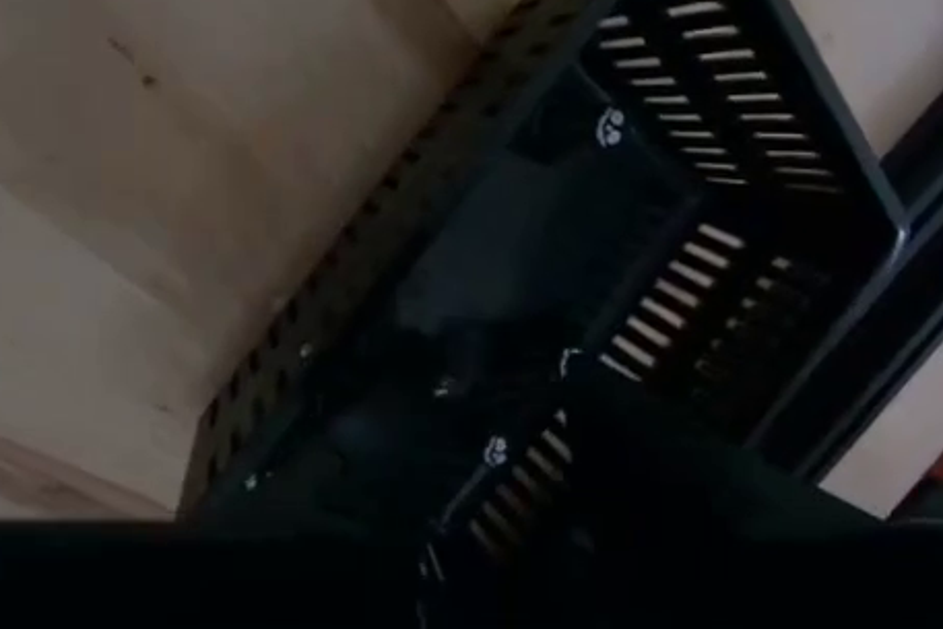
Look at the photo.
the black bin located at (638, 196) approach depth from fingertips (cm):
8
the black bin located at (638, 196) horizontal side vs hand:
right
